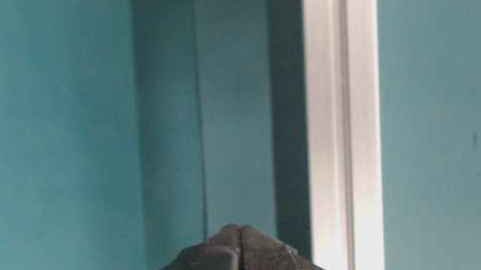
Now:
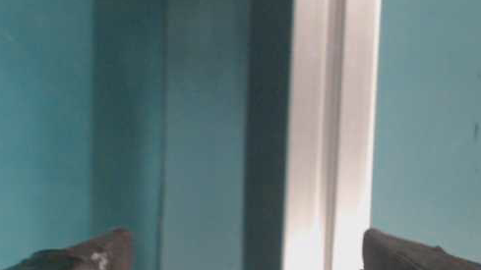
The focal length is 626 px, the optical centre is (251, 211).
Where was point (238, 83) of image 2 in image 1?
[266, 114]
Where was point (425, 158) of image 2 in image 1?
[430, 165]
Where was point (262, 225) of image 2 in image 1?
[294, 232]
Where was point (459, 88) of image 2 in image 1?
[455, 104]
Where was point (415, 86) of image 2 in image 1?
[416, 105]
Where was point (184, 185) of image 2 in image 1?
[226, 202]
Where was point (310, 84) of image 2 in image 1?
[324, 112]
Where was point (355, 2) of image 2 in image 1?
[357, 42]
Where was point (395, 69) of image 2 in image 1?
[398, 91]
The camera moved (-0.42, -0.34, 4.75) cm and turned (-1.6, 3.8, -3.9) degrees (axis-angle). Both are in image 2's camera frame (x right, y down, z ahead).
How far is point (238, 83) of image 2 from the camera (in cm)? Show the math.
In image 1: (266, 114)
Lens distortion: small
With the camera's turn undone = (266, 114) rotated by (1.6, -3.8, 3.9) degrees = (232, 96)
Disparity in y = 96 - 83 = 13 px
Pixels from centre = 96 - 211 = -115 px
Depth = (focal length * move down - pixels from centre * move ahead) / disparity = (626 * (-0.34) - (-115) * 4.75) / 13 = (-212.84 - (-546.25)) / 13 = 333.41 / 13 = 25.6 cm
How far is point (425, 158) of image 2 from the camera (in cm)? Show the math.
In image 1: (430, 165)
Lens distortion: small
With the camera's turn undone = (430, 165) rotated by (1.6, -3.8, 3.9) degrees = (389, 159)
Disparity in x = 389 - 425 = -36 px
Pixels from centre = 389 - 251 = 138 px
Depth = (focal length * move right - pixels from centre * move ahead) / disparity = (626 * (-0.42) - 138 * 4.75) / (-36) = (-262.92 - 655.5) / (-36) = -918.42 / (-36) = 25.5 cm
